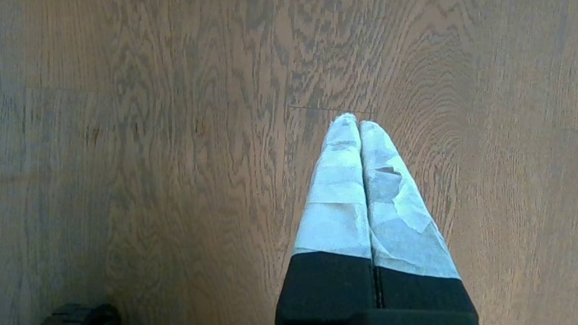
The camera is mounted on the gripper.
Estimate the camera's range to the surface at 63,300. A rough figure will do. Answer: Approx. 62 centimetres
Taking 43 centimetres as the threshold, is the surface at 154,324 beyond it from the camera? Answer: Yep
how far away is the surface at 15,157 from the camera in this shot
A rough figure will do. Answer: Approx. 60 centimetres
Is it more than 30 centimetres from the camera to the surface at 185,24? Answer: Yep
